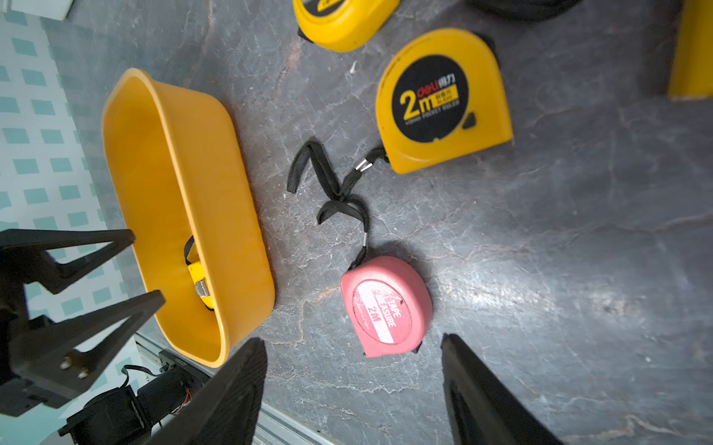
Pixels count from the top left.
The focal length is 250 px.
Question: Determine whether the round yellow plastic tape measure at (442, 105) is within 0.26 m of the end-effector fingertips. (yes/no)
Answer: yes

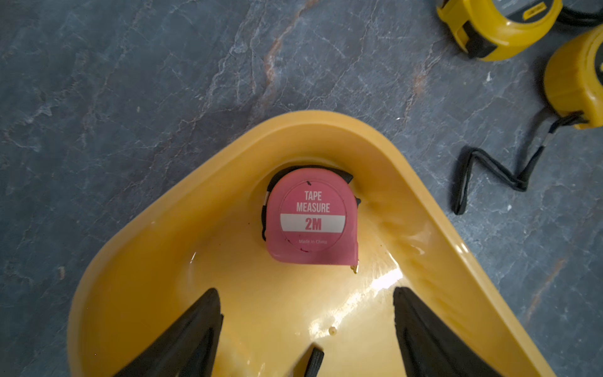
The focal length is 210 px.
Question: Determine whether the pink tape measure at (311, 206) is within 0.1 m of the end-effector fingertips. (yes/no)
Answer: yes

